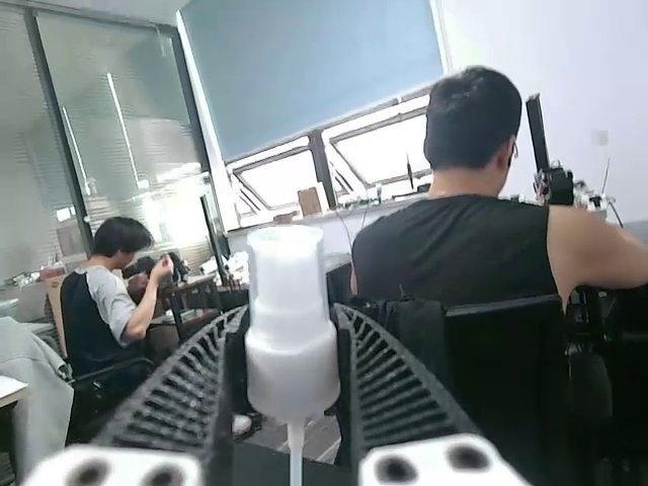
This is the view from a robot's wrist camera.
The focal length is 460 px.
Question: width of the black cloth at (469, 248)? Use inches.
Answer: about 7.1 in

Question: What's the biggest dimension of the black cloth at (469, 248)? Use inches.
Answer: about 12.7 in

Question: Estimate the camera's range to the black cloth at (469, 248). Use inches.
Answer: about 28.6 in

